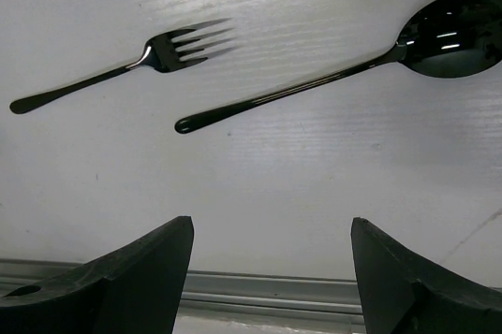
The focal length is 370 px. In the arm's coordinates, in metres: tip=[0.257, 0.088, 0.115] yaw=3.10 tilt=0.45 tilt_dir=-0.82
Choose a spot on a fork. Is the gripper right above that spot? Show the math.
Fork: at (162, 52)
Going straight down, the gripper lands at: (328, 128)
Error right in the image ≈ -0.109 m
Error up in the image ≈ 0.040 m
Image right, in the arm's axes = (cos(yaw), sin(yaw)) = (cos(3.10), sin(3.10)) = (-0.999, 0.042)
Image up, in the arm's axes = (-sin(yaw), cos(yaw)) = (-0.042, -0.999)
Move = error right × image right + error up × image up = -0.109 × (-0.999, 0.042) + 0.040 × (-0.042, -0.999) = (0.107, -0.045) m
New position = tip + move = (0.257, 0.088) + (0.107, -0.045) = (0.364, 0.043) m
Distance to move = √(0.107² + (-0.045)²) = 0.116 m
Lined up (within 0.02 m)? 0.116 ≥ 0.02, so no
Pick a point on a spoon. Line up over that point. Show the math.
Spoon: at (465, 32)
Going straight down, the gripper lands at: (328, 128)
Error right in the image ≈ 0.063 m
Error up in the image ≈ 0.064 m
Image right, in the arm's axes = (cos(yaw), sin(yaw)) = (cos(3.10), sin(3.10)) = (-0.999, 0.042)
Image up, in the arm's axes = (-sin(yaw), cos(yaw)) = (-0.042, -0.999)
Move = error right × image right + error up × image up = 0.063 × (-0.999, 0.042) + 0.064 × (-0.042, -0.999) = (-0.066, -0.061) m
New position = tip + move = (0.257, 0.088) + (-0.066, -0.061) = (0.191, 0.027) m
Distance to move = √((-0.066)² + (-0.061)²) = 0.090 m
Already lined up (within 0.02 m)? 0.090 ≥ 0.02, so no
